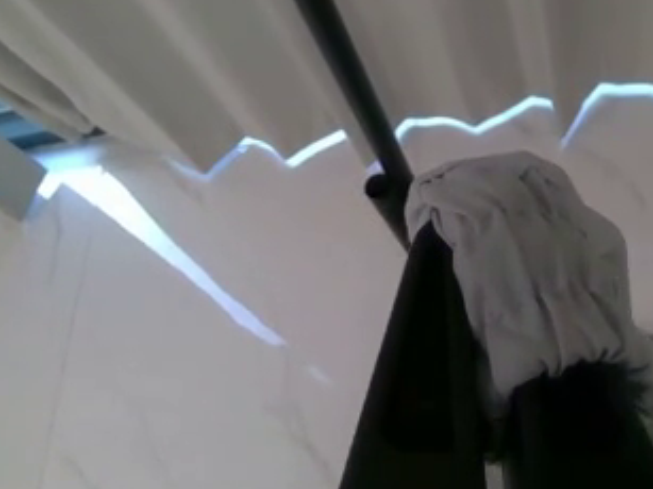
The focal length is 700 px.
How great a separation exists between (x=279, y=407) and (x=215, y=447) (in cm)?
14.6

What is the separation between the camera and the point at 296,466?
1282 mm

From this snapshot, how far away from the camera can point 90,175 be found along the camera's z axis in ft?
5.858

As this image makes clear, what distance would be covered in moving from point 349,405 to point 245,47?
2.273 feet

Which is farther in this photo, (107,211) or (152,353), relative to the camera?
(107,211)

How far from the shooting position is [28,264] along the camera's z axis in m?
1.737

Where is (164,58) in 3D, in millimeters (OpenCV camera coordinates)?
(-305, -358, 1382)

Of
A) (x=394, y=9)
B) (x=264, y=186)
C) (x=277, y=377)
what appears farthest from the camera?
(x=264, y=186)

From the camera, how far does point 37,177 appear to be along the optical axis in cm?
182.0

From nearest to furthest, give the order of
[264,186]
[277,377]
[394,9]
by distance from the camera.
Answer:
[394,9]
[277,377]
[264,186]

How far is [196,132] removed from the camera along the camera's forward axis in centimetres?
157.1

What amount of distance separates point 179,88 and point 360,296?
56.2 cm

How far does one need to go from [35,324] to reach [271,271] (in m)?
0.583

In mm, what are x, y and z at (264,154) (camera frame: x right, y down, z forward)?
(-135, -207, 1625)

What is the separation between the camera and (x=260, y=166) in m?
1.612

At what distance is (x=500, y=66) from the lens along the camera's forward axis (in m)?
1.311

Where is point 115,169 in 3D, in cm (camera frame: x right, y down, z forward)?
(-50.6, -18.3, 176.5)

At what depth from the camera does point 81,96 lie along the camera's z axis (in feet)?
5.135

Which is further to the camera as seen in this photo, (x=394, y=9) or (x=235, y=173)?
(x=235, y=173)

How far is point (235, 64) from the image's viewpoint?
1353mm

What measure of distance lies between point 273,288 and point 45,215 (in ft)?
2.215

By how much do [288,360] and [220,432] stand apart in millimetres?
189
